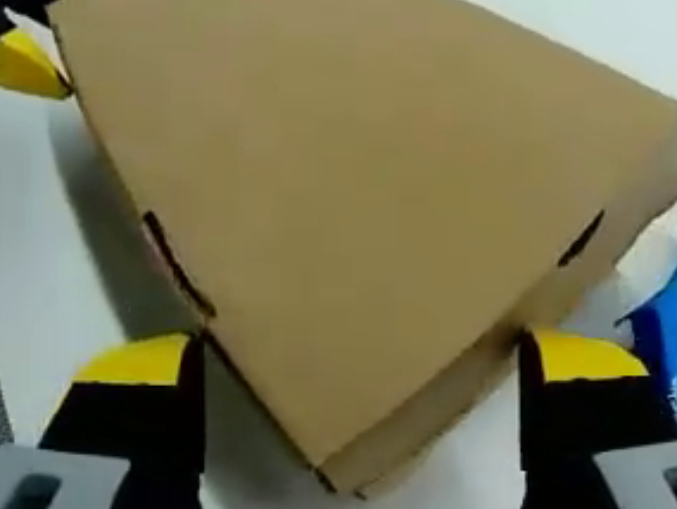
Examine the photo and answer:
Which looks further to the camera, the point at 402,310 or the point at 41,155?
the point at 41,155

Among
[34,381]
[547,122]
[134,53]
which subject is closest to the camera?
[547,122]

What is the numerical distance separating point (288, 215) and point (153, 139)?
0.06 metres

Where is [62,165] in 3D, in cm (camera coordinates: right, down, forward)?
(-18.0, -4.8, 28.9)

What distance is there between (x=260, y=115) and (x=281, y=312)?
0.07 meters

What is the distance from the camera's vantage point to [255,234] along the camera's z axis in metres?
0.12

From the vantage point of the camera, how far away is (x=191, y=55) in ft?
0.57

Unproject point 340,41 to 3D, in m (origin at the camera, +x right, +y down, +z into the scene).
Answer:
(0.001, -0.075, 0.166)

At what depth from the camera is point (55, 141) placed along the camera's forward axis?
305 mm

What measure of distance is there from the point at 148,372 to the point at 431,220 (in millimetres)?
72

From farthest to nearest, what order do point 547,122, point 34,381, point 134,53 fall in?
point 34,381 → point 134,53 → point 547,122

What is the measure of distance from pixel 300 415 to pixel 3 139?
345 millimetres

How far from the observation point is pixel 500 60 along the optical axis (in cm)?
15.0

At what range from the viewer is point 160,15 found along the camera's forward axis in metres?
0.20

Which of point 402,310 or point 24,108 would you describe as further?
point 24,108

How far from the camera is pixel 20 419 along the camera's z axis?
0.19 metres

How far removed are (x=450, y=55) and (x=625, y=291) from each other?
0.436ft

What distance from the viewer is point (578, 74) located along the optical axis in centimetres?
14.1

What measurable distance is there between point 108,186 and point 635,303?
283 millimetres

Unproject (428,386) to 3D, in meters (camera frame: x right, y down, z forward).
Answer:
(0.017, 0.027, 0.097)

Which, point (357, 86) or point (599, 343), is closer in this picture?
point (599, 343)

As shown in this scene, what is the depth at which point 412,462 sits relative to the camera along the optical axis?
0.17 meters

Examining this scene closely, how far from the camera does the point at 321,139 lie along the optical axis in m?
0.14
